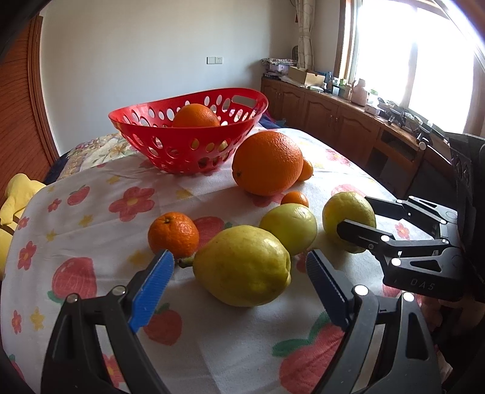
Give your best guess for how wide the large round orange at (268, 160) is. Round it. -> Maybe 3 inches.
